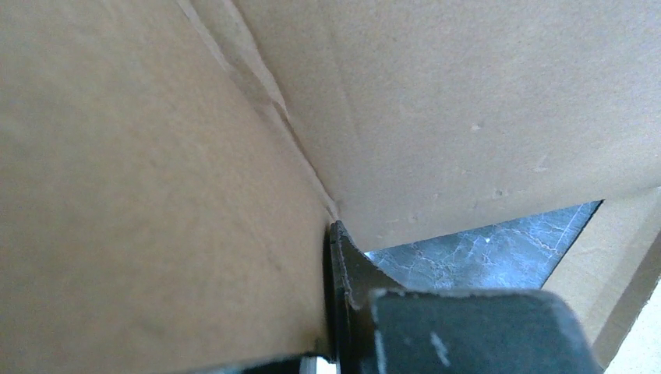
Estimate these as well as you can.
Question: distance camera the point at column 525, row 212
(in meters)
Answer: 0.203 m

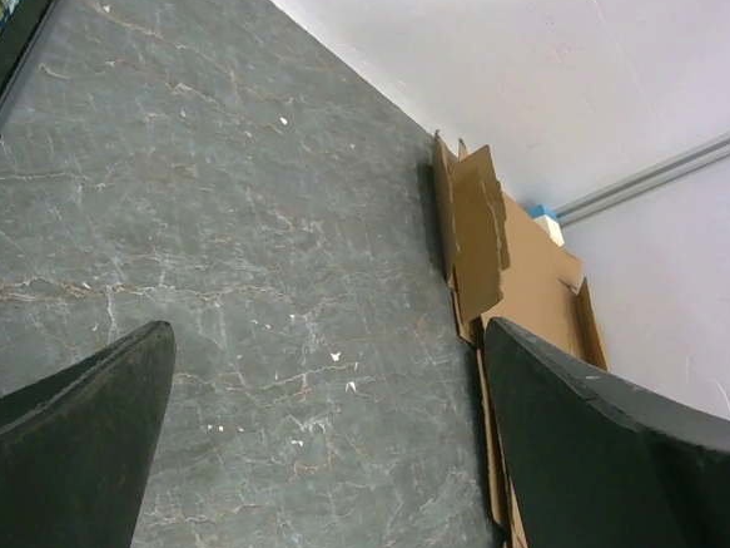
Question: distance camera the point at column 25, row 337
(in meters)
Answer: 0.225 m

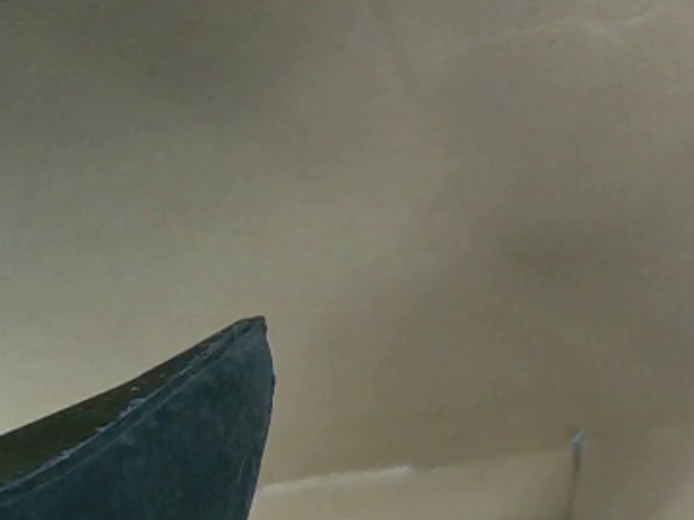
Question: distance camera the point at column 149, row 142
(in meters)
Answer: 0.181 m

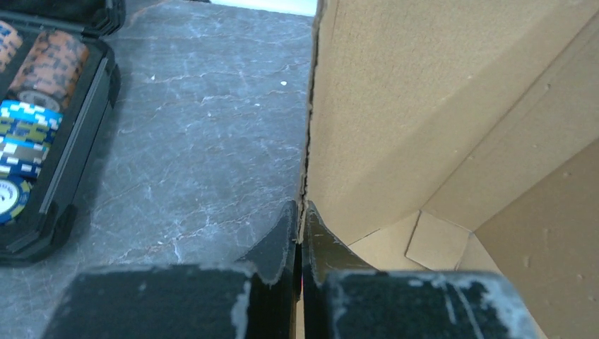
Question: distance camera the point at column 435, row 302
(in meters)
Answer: 0.031 m

